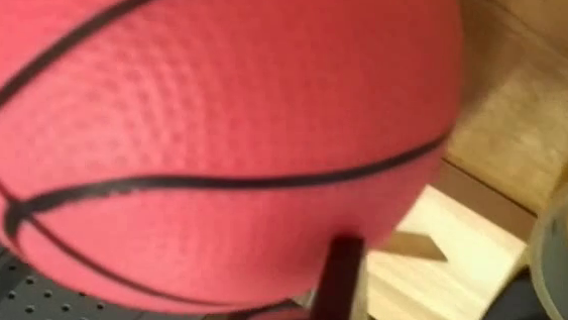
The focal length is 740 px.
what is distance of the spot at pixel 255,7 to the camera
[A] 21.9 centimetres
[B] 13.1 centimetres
[B]
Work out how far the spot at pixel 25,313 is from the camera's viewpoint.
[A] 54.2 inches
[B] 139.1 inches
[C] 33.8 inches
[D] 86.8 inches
[C]
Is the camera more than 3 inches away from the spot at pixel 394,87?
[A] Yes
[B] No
[A]
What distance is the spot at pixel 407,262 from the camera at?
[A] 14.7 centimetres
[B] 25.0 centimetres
[B]
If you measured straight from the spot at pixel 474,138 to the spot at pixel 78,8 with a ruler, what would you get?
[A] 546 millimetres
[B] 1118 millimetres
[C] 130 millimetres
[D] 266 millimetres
[C]
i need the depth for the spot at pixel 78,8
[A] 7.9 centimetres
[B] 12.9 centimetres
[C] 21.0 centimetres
[B]
